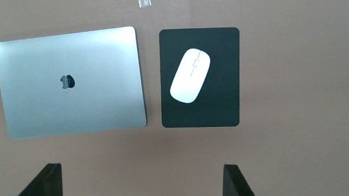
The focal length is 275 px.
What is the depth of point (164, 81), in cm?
57.1
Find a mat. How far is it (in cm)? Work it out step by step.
Pixel: (222, 100)
Edge pixels: (198, 28), (201, 126)
Size in the image = sqrt((201 - 198)^2 + (126 - 28)^2) = 98 px
Actual size ≈ 20.6 cm
Depth = focal length * actual size / size in the image = 275 * 20.6 / 98 = 57.8 cm
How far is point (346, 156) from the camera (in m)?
0.57
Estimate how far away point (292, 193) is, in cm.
58.5
